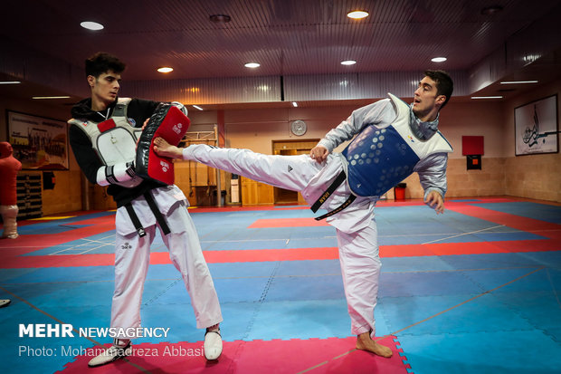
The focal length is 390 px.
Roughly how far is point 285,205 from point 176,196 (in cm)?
1170

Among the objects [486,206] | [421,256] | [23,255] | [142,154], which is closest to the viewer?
[142,154]

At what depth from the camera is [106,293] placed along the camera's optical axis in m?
3.95

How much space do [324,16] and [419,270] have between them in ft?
18.2

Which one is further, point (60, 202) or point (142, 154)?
point (60, 202)

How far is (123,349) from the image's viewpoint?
253 cm

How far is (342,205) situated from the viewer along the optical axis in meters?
2.51

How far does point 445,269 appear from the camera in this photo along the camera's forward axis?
14.6 ft

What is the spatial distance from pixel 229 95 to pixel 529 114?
9.92 m

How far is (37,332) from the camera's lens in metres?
2.99

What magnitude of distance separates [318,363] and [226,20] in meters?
7.18

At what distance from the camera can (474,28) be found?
28.7ft

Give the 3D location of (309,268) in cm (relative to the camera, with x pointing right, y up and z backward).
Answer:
(34, -98, -469)

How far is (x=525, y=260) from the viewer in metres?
4.70

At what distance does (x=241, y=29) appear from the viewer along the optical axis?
8.42m

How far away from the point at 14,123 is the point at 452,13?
11.6 metres

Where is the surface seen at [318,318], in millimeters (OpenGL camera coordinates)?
(310, -1056, -3143)

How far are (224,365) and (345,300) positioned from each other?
151cm

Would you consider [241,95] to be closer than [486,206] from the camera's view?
No

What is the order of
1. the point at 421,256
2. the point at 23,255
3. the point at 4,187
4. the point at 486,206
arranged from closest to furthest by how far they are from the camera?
the point at 421,256, the point at 23,255, the point at 4,187, the point at 486,206

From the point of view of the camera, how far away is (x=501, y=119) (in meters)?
14.9

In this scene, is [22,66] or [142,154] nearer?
[142,154]

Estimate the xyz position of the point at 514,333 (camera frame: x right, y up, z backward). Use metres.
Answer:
(1.63, -1.02, -2.72)
